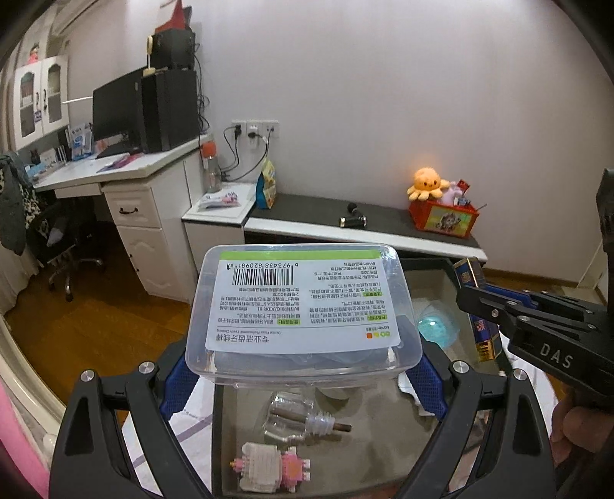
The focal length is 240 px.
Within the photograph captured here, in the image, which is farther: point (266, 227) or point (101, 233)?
point (101, 233)

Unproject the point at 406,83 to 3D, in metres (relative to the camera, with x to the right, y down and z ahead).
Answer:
(0.494, -0.796, 0.824)

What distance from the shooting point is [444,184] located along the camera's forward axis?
0.949 m

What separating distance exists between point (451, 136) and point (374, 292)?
128.0 cm

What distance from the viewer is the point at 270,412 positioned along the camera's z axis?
0.549 feet

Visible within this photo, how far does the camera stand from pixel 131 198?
738 mm

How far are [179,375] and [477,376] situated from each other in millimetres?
109

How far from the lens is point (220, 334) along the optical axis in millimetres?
78

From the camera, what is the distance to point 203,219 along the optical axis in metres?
0.962

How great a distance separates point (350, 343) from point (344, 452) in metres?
0.158

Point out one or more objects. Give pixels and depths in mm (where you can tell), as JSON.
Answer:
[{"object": "clear glass stopper", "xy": [296, 422]}, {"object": "open storage box", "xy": [218, 430], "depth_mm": 126}, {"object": "pink block toy", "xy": [272, 468]}, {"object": "barcode label", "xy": [303, 311], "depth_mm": 84}]

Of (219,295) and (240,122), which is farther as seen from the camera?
(240,122)

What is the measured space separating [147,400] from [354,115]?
1.190 m

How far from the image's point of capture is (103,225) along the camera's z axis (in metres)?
1.549

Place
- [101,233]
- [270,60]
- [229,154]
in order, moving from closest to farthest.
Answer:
[270,60] → [229,154] → [101,233]

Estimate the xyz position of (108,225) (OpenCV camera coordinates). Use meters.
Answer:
(-1.710, -0.237, 1.576)

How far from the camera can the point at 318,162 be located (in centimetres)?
113.7

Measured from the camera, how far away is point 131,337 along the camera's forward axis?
2.950 ft
